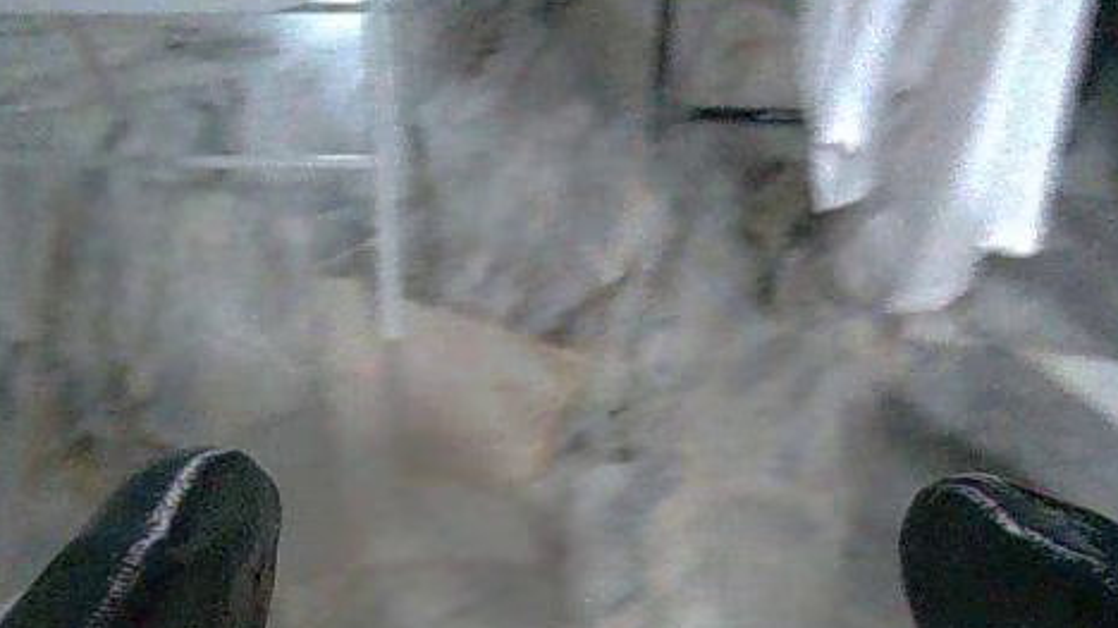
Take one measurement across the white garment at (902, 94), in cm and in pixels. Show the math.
Physical size ≈ 19.4 cm
Edge pixels: (803, 94), (1071, 94)
Size in the image = 1071 - 803 = 268 px
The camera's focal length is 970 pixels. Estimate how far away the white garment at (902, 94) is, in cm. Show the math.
Depth = focal length × physical size / size in the image = 970 × 19.4 / 268 = 70.2 cm
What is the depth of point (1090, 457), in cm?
94.9
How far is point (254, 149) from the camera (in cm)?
121.7
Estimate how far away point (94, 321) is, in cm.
103.7
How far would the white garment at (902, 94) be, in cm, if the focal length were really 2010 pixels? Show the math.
Depth = focal length × physical size / size in the image = 2010 × 19.4 / 268 = 145.5 cm
